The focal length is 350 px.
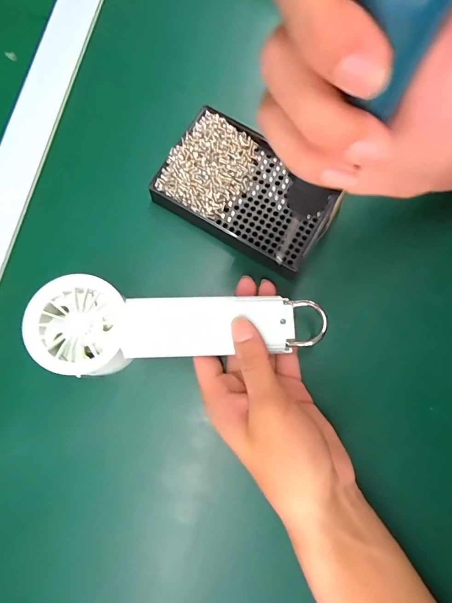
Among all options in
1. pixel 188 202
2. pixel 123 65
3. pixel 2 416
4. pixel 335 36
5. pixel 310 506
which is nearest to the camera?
pixel 335 36

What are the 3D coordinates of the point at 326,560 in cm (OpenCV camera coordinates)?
(5.4, 14.0, 18.9)

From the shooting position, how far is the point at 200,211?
283 mm

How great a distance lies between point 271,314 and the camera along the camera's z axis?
24.6cm

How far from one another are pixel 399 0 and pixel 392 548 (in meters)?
0.263

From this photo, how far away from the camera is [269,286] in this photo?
27.3 cm

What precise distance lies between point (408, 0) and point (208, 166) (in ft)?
0.647

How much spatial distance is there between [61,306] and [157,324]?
6.3 centimetres

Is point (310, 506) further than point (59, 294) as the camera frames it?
No

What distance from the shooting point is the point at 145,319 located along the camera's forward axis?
0.247 meters

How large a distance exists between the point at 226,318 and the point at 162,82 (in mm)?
312

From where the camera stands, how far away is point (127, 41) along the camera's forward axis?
0.393 meters

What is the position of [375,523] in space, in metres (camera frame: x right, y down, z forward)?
(0.090, 0.133, 0.209)

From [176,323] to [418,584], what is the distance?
0.724 feet

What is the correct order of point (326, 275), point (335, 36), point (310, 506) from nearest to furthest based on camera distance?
point (335, 36), point (310, 506), point (326, 275)

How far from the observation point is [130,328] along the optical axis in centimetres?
24.3

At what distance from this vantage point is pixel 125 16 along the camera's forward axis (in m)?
0.388

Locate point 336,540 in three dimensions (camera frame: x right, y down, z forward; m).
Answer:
(0.060, 0.130, 0.190)

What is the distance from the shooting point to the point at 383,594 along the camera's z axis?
191 mm

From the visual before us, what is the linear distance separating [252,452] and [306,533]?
49mm

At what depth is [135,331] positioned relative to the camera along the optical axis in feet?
0.798

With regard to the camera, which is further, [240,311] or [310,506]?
[240,311]

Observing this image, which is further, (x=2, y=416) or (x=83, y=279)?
(x=2, y=416)
